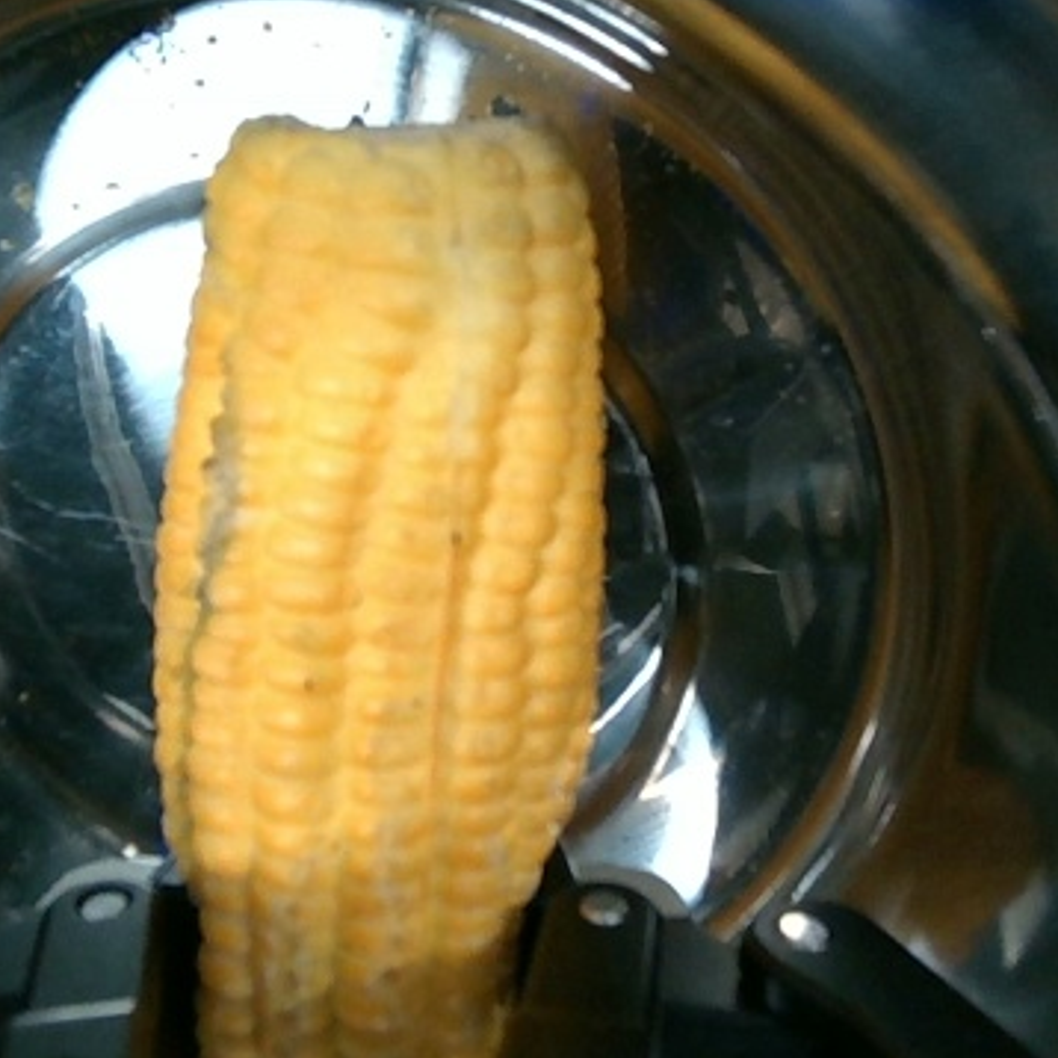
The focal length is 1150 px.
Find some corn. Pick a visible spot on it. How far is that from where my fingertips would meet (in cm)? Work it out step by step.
Where the fingertips would meet: at (393, 820), depth ≈ 16.4 cm
Corn: at (385, 503), depth ≈ 10.6 cm
Forward = object depth - fingertip depth = 10.6 - 16.4 = -5.8 cm
Right of the fingertips ≈ 0.3 cm
Down from the fingertips ≈ -5.0 cm
Distance = √(forward² + right² + down²) = √((-5.8)² + 0.3² + (-5.0)²) = 7.7 cm
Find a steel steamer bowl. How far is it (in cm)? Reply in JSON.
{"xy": [1009, 444], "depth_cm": 13.3}
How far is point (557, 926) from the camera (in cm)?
11.2
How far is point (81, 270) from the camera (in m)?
0.177
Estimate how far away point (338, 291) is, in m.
0.104
